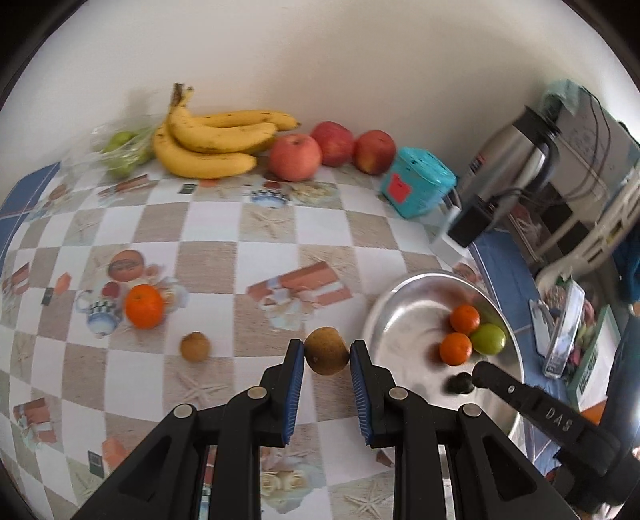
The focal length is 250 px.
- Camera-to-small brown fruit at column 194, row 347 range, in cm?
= 17.0
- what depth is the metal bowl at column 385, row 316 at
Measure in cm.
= 23.2
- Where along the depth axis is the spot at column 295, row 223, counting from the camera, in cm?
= 28.4
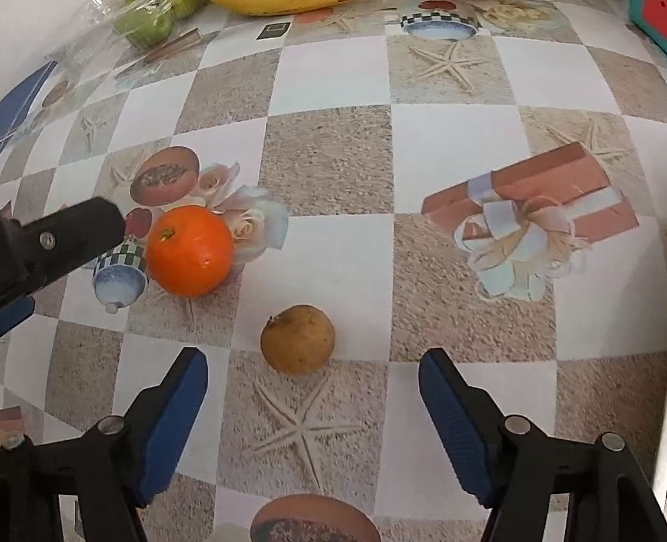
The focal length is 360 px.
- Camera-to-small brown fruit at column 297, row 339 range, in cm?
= 11.9
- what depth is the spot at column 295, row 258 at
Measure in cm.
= 15.3
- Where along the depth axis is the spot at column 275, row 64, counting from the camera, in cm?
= 19.6
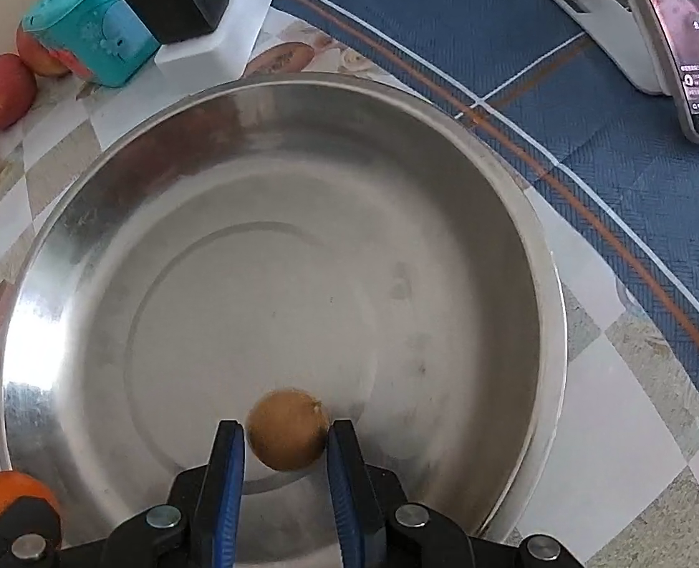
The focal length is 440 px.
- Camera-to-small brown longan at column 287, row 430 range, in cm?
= 11.8
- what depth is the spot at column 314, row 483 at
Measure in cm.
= 14.3
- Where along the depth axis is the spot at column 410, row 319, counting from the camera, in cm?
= 15.9
